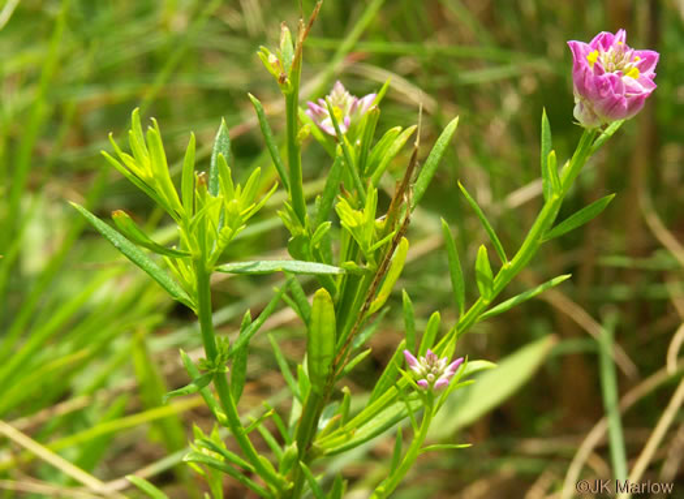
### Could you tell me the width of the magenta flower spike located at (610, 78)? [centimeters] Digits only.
1.1

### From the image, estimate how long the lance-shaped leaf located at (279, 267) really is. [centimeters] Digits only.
1.7

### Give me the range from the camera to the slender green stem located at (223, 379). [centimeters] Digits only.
17.5

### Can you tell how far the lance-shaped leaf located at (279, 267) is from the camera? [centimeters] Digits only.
16.9

